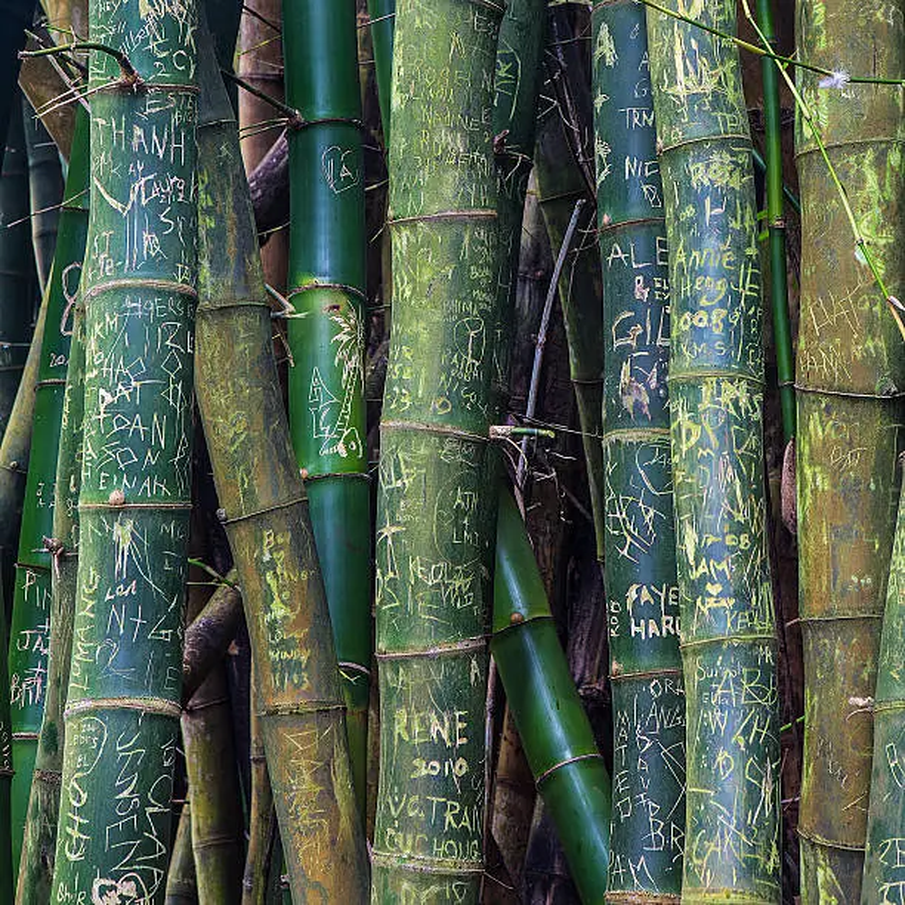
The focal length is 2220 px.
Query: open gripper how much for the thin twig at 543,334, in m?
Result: About 0.012 metres, judging by the image.
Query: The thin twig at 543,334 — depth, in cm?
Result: It's roughly 285.5 centimetres from the lens.
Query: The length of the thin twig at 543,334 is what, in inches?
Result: 15.0 inches, roughly.
